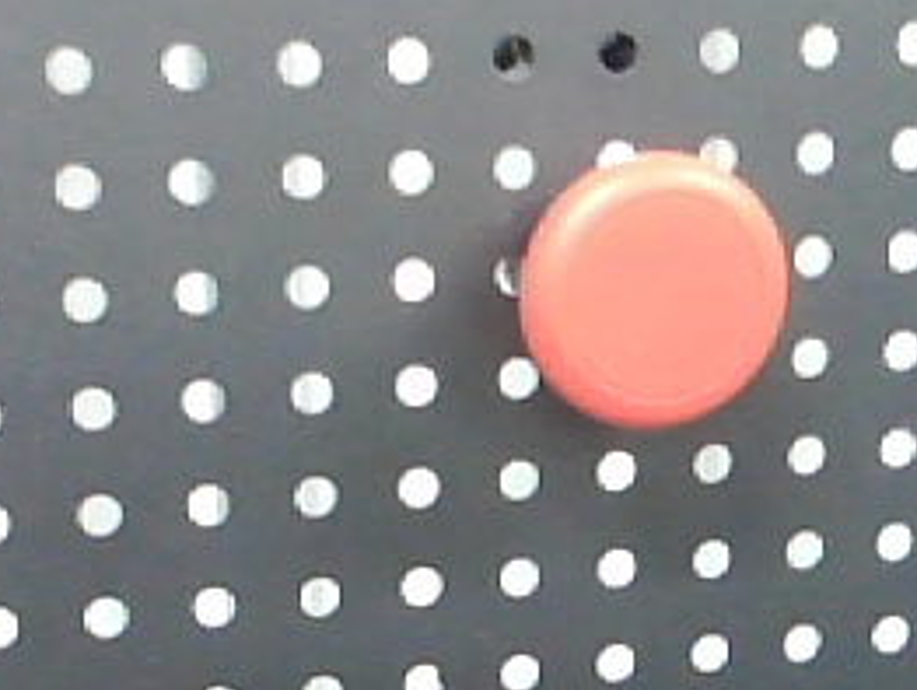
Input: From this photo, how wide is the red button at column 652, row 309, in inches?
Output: Maybe 1.5 in.
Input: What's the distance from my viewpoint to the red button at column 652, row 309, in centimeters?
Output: Roughly 24.5 cm from the viewpoint.
